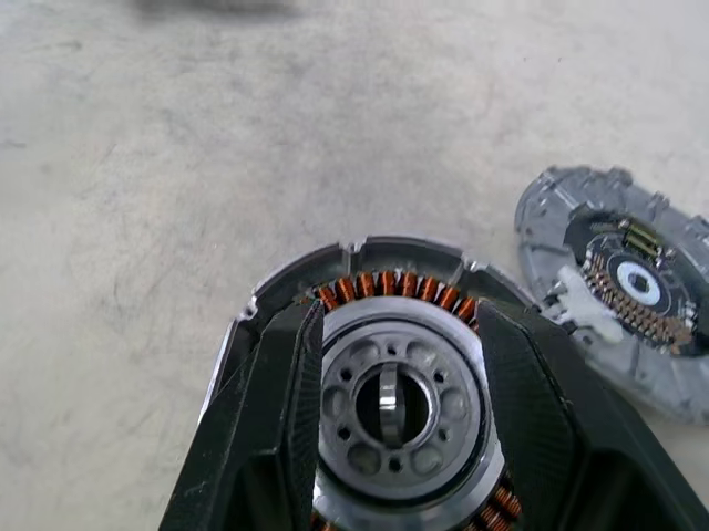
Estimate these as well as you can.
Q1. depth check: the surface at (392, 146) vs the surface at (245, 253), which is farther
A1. I'd go with the surface at (392, 146).

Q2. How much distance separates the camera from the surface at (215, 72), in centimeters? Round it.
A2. The surface at (215, 72) sits about 19 centimetres away.

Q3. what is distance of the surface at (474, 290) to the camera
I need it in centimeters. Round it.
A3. It's about 13 centimetres away.

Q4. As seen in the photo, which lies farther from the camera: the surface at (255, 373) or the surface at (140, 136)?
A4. The surface at (140, 136) lies farther out.

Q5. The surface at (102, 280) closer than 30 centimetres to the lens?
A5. Yes.

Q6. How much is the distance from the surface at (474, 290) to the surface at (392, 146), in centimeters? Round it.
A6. 8 centimetres

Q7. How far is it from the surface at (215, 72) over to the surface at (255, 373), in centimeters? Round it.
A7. About 17 centimetres, straight-line.

